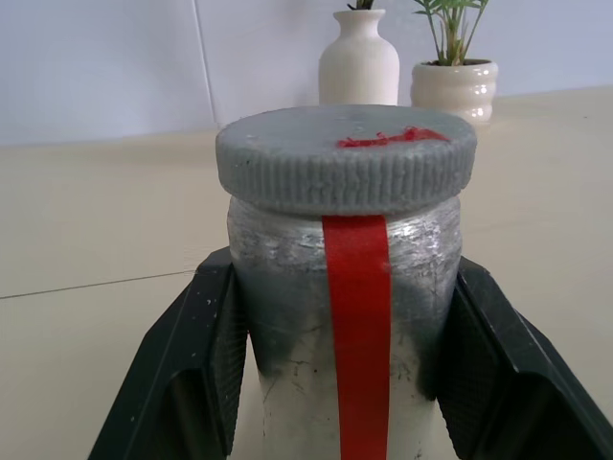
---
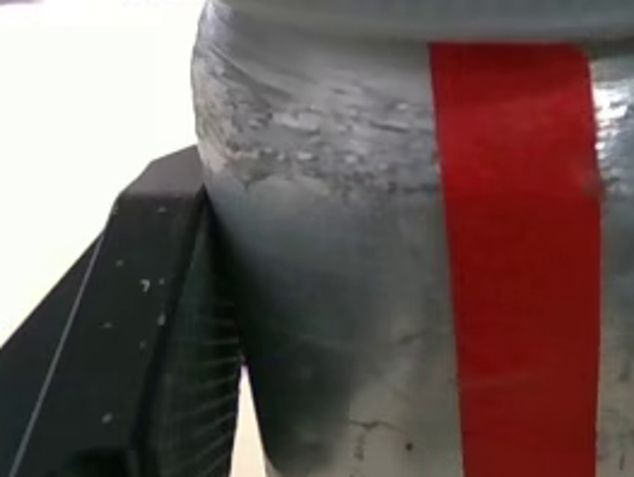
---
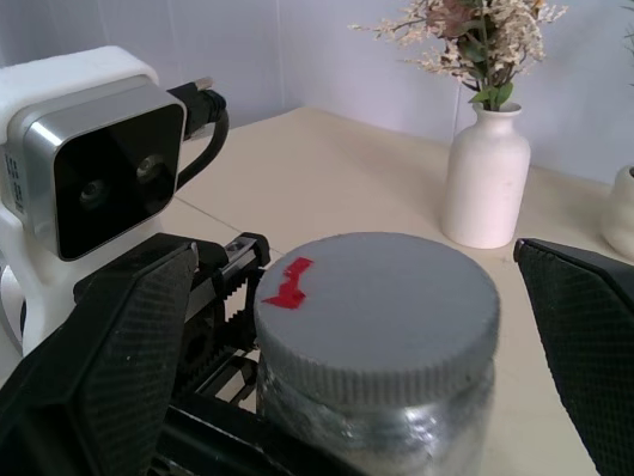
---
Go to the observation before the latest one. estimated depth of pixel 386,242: 6 cm.
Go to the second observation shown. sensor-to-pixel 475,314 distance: 6 cm.
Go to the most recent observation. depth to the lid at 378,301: 9 cm.
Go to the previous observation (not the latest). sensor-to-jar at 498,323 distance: 6 cm.
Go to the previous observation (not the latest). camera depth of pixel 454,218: 6 cm.
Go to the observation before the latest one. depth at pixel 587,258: 6 cm.
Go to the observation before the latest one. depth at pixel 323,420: 8 cm.
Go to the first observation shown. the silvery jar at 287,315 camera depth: 7 cm.
